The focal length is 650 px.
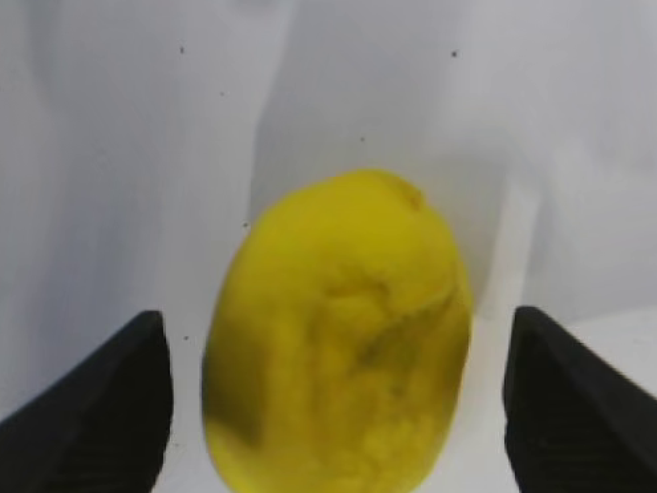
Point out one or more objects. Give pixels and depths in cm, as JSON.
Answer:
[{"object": "lemon", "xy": [336, 347], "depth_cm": 11.4}]

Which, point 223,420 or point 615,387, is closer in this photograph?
point 615,387

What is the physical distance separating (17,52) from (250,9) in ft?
0.235

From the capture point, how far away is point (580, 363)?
0.320 ft

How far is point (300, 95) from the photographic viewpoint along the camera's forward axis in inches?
6.06

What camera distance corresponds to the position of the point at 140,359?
10.4 centimetres

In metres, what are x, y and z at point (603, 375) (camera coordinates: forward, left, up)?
(0.094, -0.039, -0.018)

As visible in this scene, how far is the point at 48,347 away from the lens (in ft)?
0.627

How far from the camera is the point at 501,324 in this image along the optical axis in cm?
14.5

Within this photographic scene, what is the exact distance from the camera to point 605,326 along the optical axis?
13.7 centimetres

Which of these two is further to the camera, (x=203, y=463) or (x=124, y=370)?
(x=203, y=463)

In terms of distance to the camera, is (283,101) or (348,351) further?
(283,101)

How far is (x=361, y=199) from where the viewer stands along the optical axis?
12.2 centimetres

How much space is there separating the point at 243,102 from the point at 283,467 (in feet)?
0.283

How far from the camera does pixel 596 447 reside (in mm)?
84

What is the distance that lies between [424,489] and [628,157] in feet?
0.289

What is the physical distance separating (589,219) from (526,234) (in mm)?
13

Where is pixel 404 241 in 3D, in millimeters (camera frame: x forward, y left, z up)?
(118, -14, 1)
